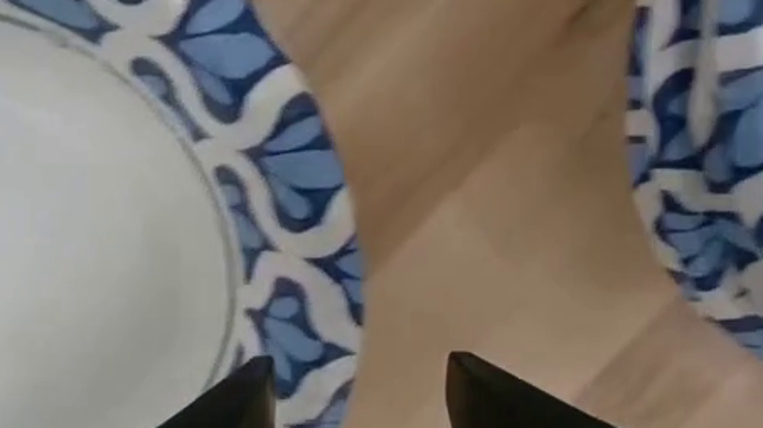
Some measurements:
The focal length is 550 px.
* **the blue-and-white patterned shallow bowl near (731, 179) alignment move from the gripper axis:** Right: 7.4 cm; up: 3.8 cm.
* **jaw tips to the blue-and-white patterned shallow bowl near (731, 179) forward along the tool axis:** 1.1 cm.
